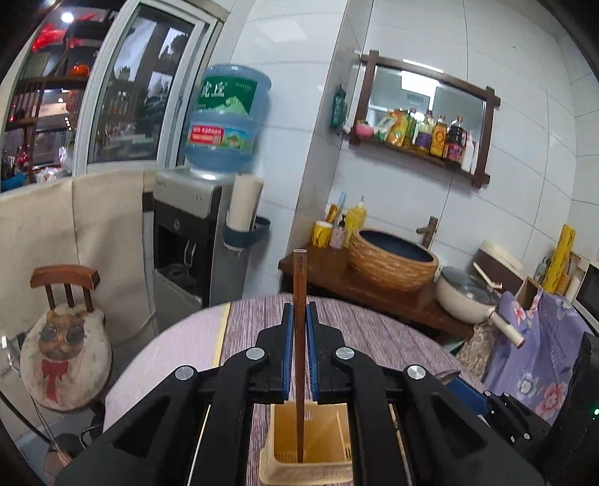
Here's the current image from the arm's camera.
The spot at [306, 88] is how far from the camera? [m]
0.691 metres

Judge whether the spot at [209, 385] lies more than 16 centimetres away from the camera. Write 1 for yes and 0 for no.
0

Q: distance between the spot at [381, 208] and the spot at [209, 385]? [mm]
1139 millimetres

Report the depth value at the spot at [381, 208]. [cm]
108.4 centimetres

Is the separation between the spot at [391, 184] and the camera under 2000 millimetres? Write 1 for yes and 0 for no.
1

